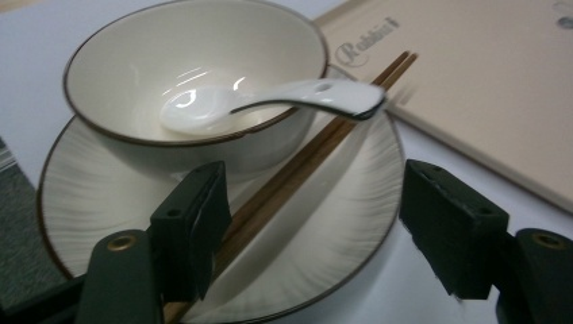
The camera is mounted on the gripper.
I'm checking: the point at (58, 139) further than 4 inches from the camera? Yes
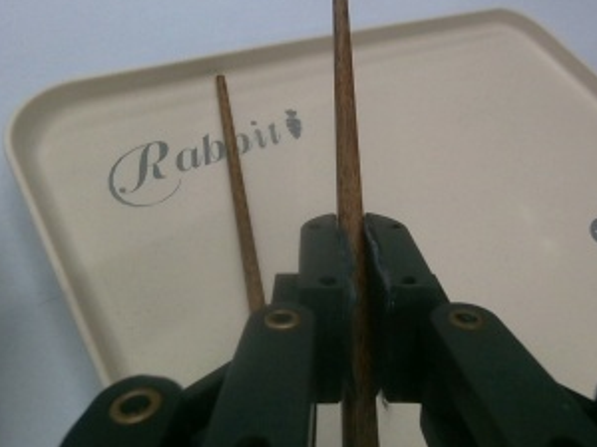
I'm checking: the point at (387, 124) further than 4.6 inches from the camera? Yes
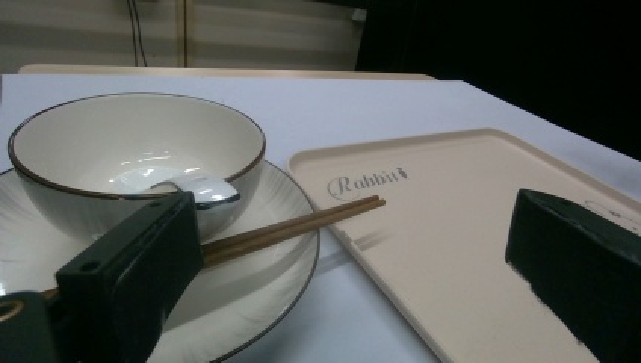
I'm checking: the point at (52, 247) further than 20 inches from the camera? No
